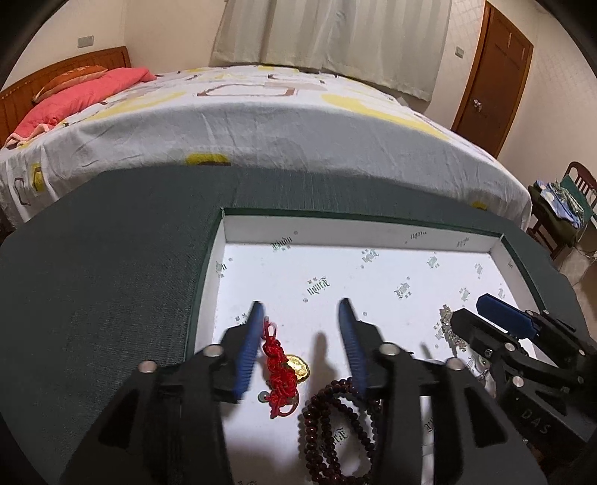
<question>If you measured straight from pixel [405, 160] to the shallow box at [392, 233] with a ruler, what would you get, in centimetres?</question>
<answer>22.8</answer>
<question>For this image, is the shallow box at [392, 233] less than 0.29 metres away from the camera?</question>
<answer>Yes</answer>
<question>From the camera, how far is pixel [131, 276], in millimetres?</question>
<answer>154</answer>
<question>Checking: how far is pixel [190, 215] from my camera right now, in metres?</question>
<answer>0.219</answer>
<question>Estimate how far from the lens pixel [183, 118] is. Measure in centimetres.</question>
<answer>29.4</answer>
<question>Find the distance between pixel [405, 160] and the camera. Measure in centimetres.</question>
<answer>34.7</answer>
